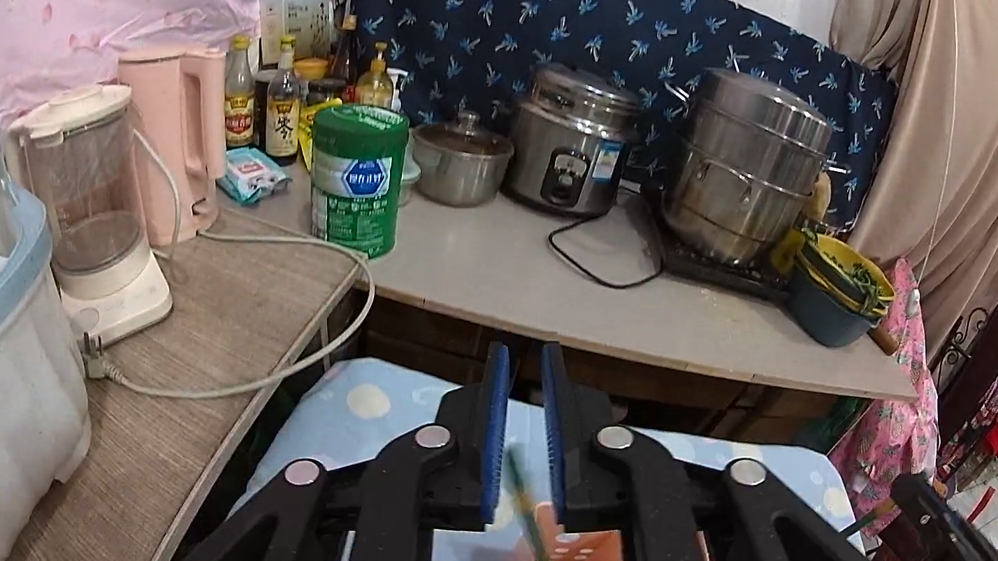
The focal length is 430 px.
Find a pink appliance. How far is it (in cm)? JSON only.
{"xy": [176, 86], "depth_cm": 34.5}
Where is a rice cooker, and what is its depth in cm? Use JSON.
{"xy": [572, 133], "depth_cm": 73.6}
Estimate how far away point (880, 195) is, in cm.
82.6
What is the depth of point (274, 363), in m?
0.34
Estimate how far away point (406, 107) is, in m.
1.06
